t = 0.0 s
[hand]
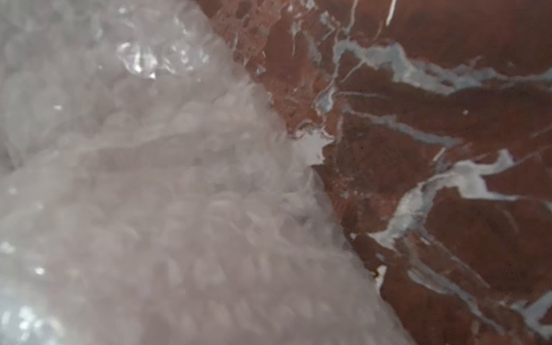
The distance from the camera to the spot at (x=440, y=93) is 11.4 centimeters.
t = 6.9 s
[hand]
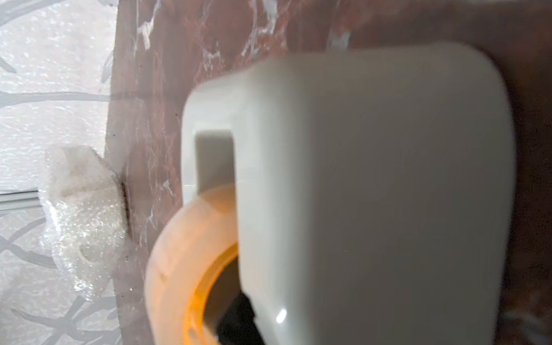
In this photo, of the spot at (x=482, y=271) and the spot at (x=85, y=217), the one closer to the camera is the spot at (x=482, y=271).
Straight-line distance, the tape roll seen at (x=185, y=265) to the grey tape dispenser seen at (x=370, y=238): 3.5 centimeters.
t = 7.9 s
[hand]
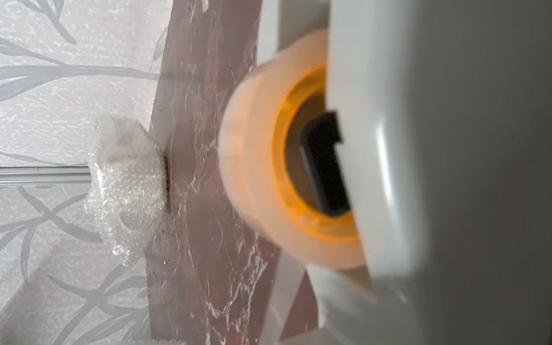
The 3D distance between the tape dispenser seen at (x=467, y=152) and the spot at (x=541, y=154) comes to 1.7 centimeters.
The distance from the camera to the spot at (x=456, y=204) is 6.6 centimeters.
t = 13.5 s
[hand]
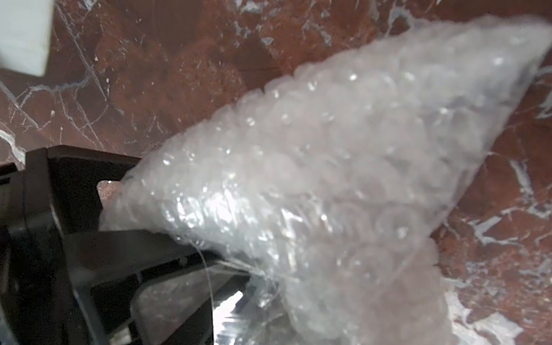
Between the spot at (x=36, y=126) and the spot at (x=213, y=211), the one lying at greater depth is the spot at (x=36, y=126).
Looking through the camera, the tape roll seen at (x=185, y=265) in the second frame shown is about 7.0 centimeters away.
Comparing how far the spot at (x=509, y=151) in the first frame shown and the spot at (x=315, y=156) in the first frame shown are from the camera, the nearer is the spot at (x=509, y=151) in the first frame shown.
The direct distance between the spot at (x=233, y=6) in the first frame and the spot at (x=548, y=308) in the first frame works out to 13.6 centimeters.
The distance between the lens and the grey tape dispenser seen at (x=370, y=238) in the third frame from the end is 6.0 centimeters.
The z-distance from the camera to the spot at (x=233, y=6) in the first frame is 14.7 centimeters.
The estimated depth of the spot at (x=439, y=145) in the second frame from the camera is 6.5 centimeters.
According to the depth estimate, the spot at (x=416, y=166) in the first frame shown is 11.6 centimeters from the camera.
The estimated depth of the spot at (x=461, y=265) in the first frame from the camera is 11.0 centimeters.
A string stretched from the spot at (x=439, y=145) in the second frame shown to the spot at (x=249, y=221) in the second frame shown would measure 3.4 centimeters.
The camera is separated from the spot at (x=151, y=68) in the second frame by 30.3 centimeters.
